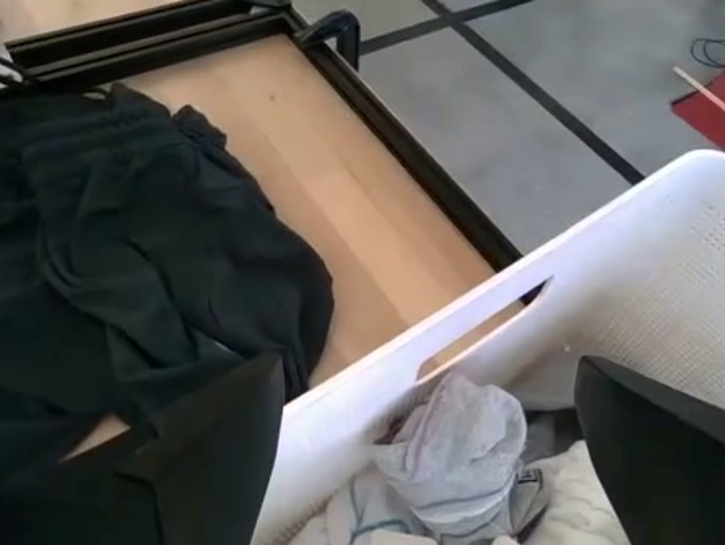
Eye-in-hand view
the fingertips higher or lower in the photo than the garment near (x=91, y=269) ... Lower.
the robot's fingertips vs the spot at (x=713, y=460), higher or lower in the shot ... Higher.
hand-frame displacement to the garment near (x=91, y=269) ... Left: 221 millimeters, down: 62 millimeters and forward: 263 millimeters.
